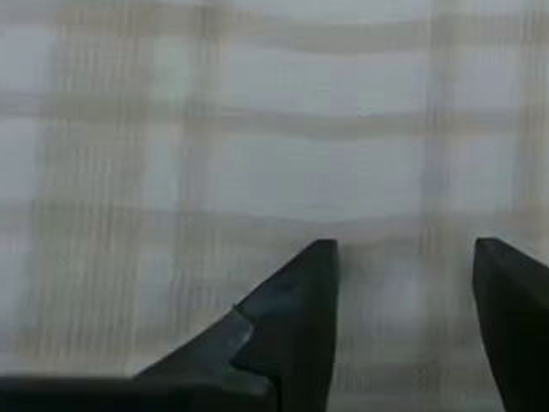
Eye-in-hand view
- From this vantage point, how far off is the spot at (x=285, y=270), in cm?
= 9.1
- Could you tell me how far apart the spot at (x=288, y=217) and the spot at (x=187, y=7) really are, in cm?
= 4.8
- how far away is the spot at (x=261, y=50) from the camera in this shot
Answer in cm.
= 11.4
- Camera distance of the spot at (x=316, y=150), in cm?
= 11.2
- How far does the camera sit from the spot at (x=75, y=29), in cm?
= 11.4
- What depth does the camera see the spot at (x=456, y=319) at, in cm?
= 11.0
